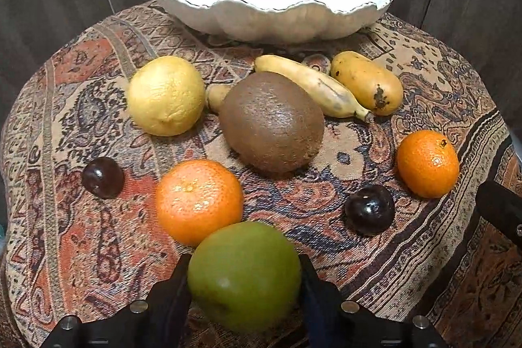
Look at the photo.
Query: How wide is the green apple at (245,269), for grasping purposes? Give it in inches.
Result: 1.8
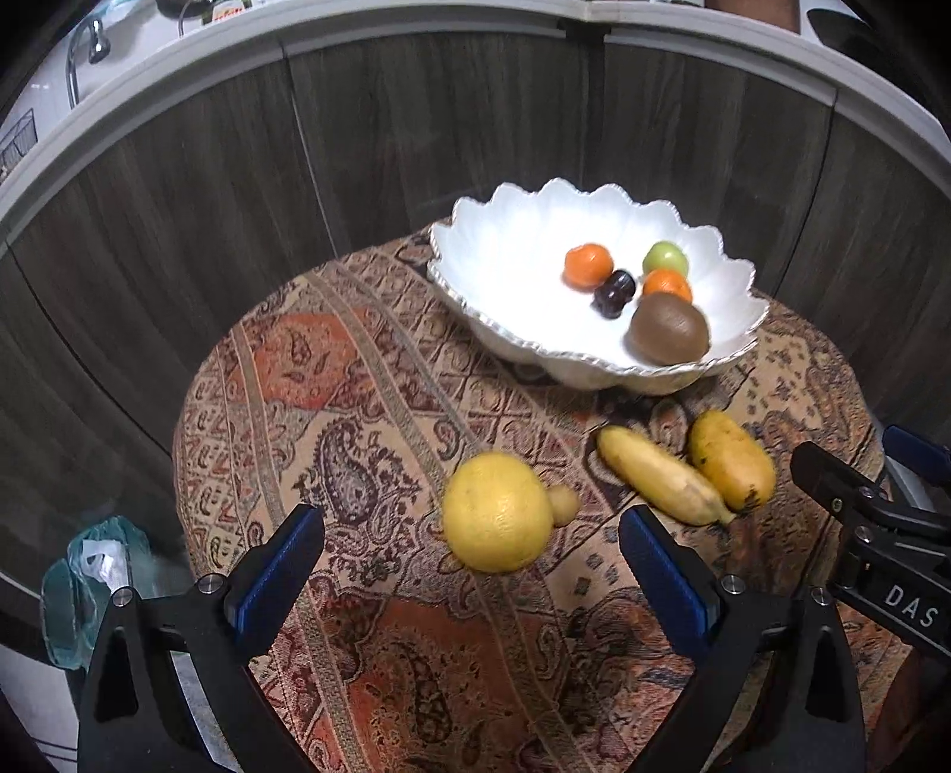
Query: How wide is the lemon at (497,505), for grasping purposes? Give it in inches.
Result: 2.0
